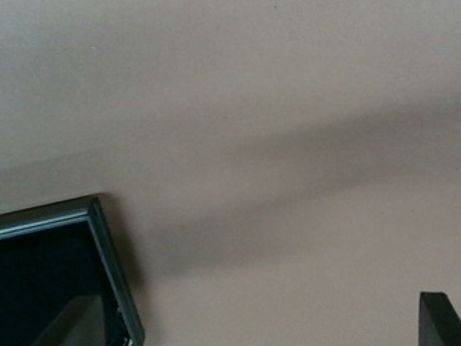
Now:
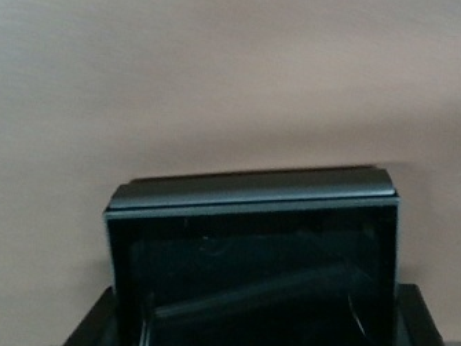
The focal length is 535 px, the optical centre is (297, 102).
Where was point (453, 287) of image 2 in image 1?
[195, 270]
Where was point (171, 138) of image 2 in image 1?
out of view
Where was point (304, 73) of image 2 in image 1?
[71, 153]
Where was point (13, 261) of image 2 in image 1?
out of view
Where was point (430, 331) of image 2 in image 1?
on the gripper
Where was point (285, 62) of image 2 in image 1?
[58, 148]
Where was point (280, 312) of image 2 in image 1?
[72, 295]
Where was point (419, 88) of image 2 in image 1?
[143, 154]
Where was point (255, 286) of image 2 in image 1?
[54, 281]
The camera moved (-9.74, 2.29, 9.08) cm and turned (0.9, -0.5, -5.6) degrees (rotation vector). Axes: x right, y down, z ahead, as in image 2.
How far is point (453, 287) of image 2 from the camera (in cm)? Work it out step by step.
Match in image 1: (195, 270)
Lens distortion: small
With the camera's turn undone = (195, 270) rotated by (-0.9, 0.5, 5.6) degrees = (183, 268)
Parallax in x = 183 − 453 = -270 px
Pixels from centre = 183 − 297 = -114 px
Depth = (focal length × move right − pixels from centre × move ahead) ÷ parallax = (535 × (-9.74) − (-114) × 9.08) ÷ (-270) = (-5210.9 − (-1035.12)) ÷ (-270) = -4175.78 ÷ (-270) = 15.5 cm
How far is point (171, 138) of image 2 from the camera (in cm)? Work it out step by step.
Match in image 1: out of view, so can't triangulate
Depth ≈ 13.7 cm
